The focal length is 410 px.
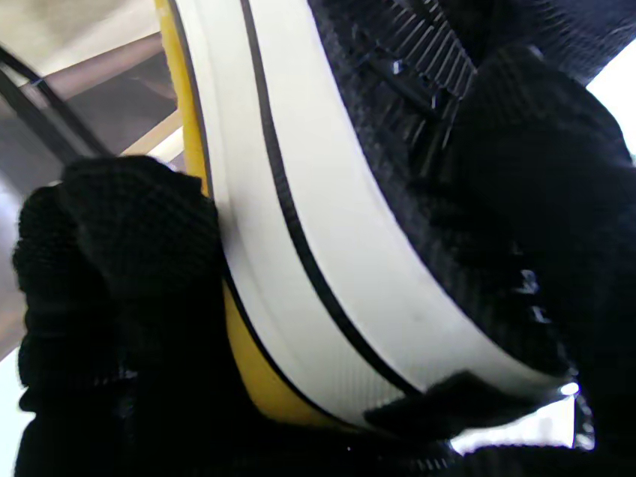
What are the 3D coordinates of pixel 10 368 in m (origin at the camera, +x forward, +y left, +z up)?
(0.371, 0.303, -0.129)

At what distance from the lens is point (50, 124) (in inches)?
11.52

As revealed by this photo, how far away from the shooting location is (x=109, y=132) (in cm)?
48.9

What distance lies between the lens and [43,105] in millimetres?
442

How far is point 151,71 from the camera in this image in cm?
55.3

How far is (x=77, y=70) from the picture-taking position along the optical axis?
47.6cm

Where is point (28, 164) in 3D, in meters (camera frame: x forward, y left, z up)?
(0.415, 0.321, 0.082)

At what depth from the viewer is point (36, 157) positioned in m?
0.422

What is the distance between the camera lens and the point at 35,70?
41.3 cm

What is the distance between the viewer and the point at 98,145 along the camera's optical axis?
1.556ft

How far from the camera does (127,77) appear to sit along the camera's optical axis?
0.527 meters

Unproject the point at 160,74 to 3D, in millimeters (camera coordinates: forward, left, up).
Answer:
(562, 226, 237)
